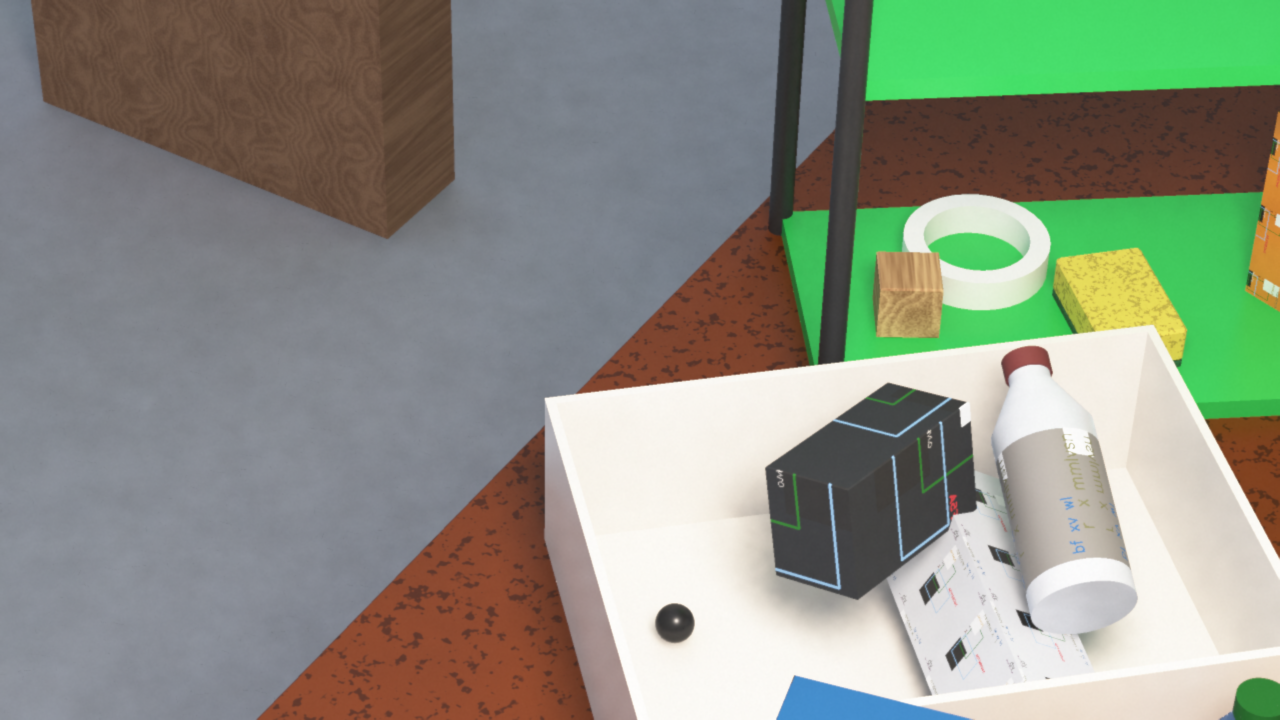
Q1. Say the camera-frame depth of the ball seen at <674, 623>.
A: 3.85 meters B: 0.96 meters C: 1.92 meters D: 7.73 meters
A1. C

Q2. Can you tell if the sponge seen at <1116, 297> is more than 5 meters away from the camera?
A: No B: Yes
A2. A

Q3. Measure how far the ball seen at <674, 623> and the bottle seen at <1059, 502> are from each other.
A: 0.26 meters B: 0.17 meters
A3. A

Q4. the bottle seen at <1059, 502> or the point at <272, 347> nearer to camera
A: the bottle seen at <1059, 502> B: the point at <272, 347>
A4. A

